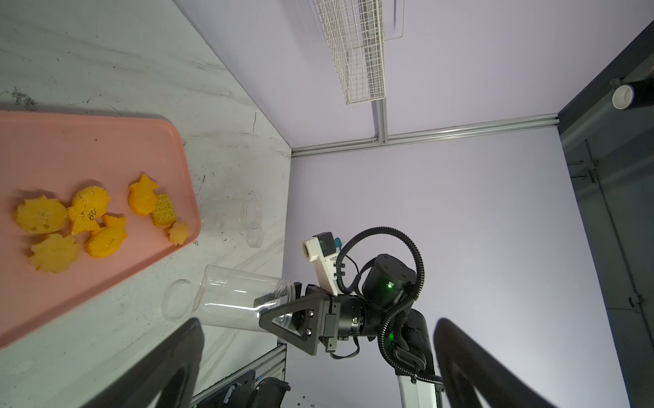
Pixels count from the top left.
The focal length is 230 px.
The estimated depth of point (210, 355) from the camera is 51 centimetres.
From the viewpoint of this photo, point (303, 45) is 57 centimetres away.
A straight line from point (429, 214) to point (250, 23) would be 75 centimetres long.
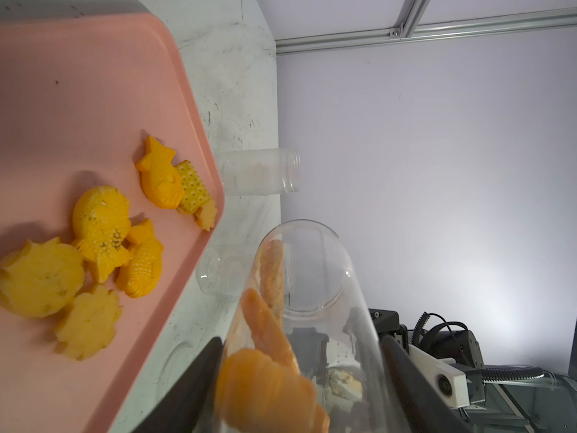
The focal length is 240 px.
The estimated depth of point (560, 86) from the camera is 64 centimetres.
From the viewpoint of this photo, point (540, 103) is 66 centimetres away.
A straight line from point (513, 277) to point (560, 86) would be 55 centimetres long.
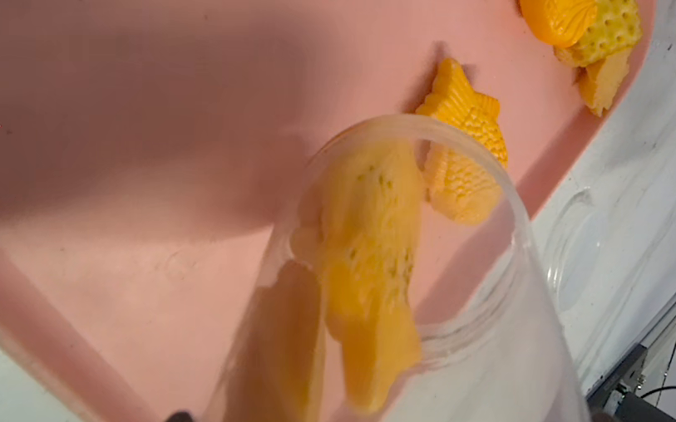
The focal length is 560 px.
The estimated depth of point (74, 86) from the camera is 12 centimetres.
From the viewpoint of this photo, point (113, 96) is 12 centimetres away.
A straight line from point (74, 86) to point (27, 201) would be 2 centimetres long.
